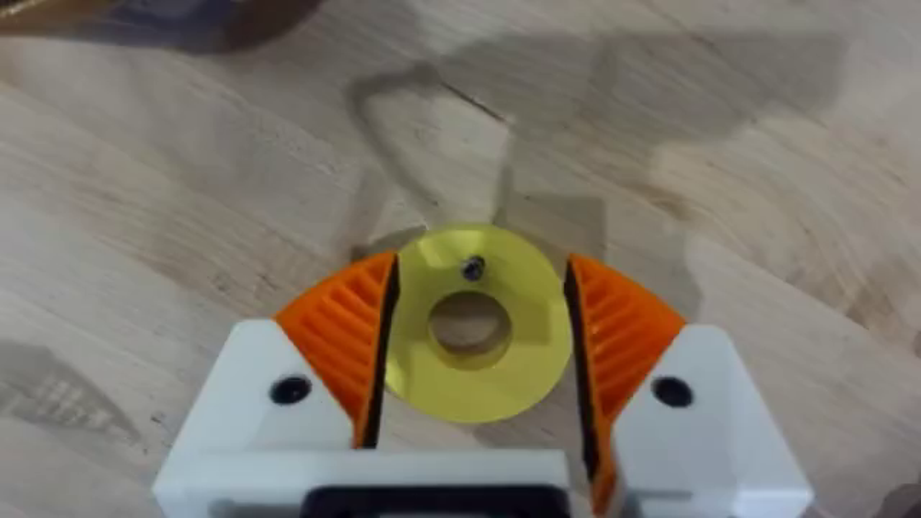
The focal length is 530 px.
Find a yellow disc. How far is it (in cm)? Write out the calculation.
Location: (465, 387)
Opposite edges: (473, 422), (490, 227)
Apparent size = √((490 − 473)² + (422 − 227)²) = 196 px
Physical size ≈ 8.9 cm
Distance from the camera = focal length × physical size ÷ apparent size = 530 × 8.9 ÷ 196 = 24.1 cm
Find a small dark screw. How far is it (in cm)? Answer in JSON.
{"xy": [475, 265], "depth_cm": 22.1}
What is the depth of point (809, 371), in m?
0.241
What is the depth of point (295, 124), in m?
0.227
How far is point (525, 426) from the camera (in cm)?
25.4
